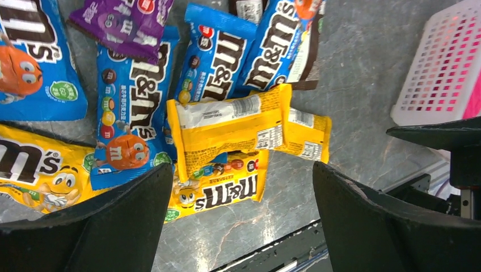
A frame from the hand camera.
In a top-bottom mirrored copy of this photo, which side shows the purple bag located at (124, 22), left or right?
A. left
B. right
A
If you stood opposite the camera facing the lens, which side is the purple bag located at (124, 22) on, right or left?
A. left
B. right
B
